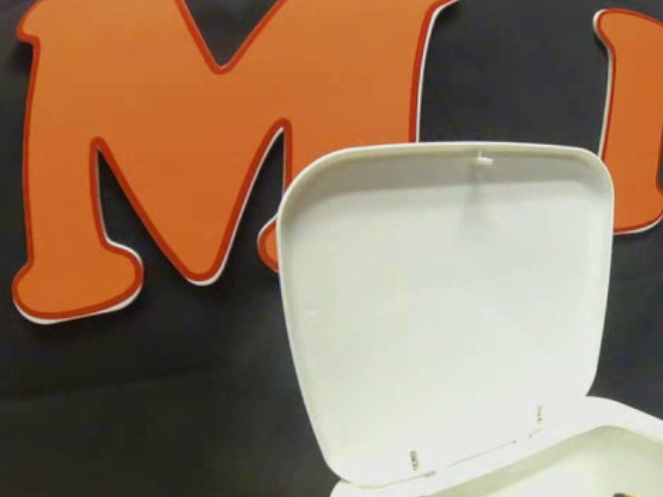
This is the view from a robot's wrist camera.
**how far the spot at (534,432) from the spot at (361,252)
Use cm. Roughly is fine.**
16 centimeters

**Checking: how far is the spot at (652,398) from the spot at (210,371), in cm? Roughly is fine.**
49 centimeters

**The spot at (534,432) or the spot at (254,375): which one is farther away from the camera?**
The spot at (254,375)

**Give the depth of the spot at (361,252) relative to the camera. Use cm. Roughly is fine.**
21 centimeters

**Camera-to-spot at (652,398) range, in cm? Roughly is fine.**
41 centimeters

